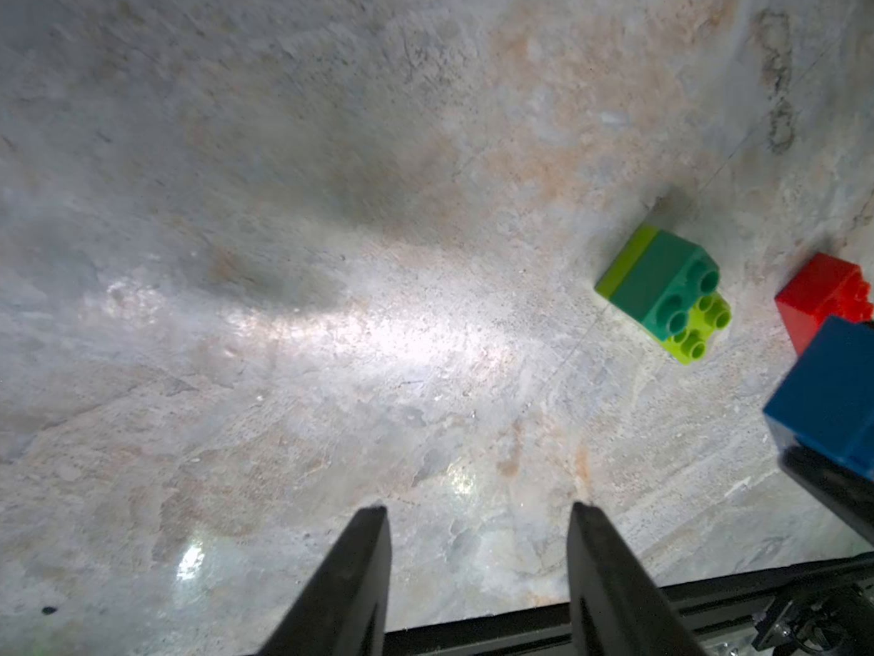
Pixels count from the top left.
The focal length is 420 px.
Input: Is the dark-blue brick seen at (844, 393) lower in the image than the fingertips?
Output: no
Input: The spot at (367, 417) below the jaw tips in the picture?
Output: no
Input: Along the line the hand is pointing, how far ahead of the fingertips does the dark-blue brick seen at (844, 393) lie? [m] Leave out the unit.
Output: 0.03
